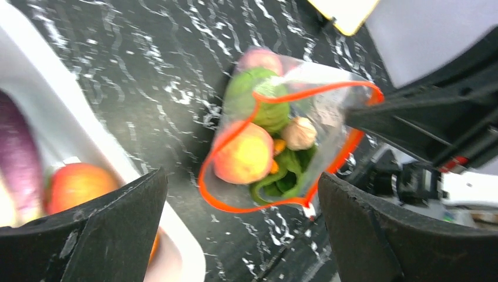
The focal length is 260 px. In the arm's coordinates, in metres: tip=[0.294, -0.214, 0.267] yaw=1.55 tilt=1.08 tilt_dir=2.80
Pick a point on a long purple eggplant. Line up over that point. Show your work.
Long purple eggplant: at (19, 157)
Going straight down, the gripper lands at: (155, 173)
Offset right in the picture ≈ -0.146 m
Offset up in the picture ≈ 0.017 m
Picture right, in the arm's axes = (cos(yaw), sin(yaw)) = (cos(1.55), sin(1.55)) = (0.021, 1.000)
Picture up, in the arm's axes = (-sin(yaw), cos(yaw)) = (-1.000, 0.021)
Move = offset right * picture right + offset up * picture up = -0.146 * (0.021, 1.000) + 0.017 * (-1.000, 0.021) = (-0.020, -0.146) m
New position = tip + move = (0.294, -0.214) + (-0.020, -0.146) = (0.274, -0.360) m
Length of the move = sqrt((-0.020)^2 + (-0.146)^2) = 0.147 m
Lined up already (within 0.02 m)? 0.147 >= 0.02, so no
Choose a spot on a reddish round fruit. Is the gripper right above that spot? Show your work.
Reddish round fruit: at (81, 181)
Going straight down, the gripper lands at: (155, 173)
Offset right in the picture ≈ -0.088 m
Offset up in the picture ≈ -0.008 m
Picture right, in the arm's axes = (cos(yaw), sin(yaw)) = (cos(1.55), sin(1.55)) = (0.021, 1.000)
Picture up, in the arm's axes = (-sin(yaw), cos(yaw)) = (-1.000, 0.021)
Move = offset right * picture right + offset up * picture up = -0.088 * (0.021, 1.000) + (-0.008) * (-1.000, 0.021) = (0.006, -0.088) m
New position = tip + move = (0.294, -0.214) + (0.006, -0.088) = (0.300, -0.302) m
Length of the move = sqrt(0.006^2 + (-0.088)^2) = 0.088 m
Lined up (within 0.02 m)? 0.088 >= 0.02, so no
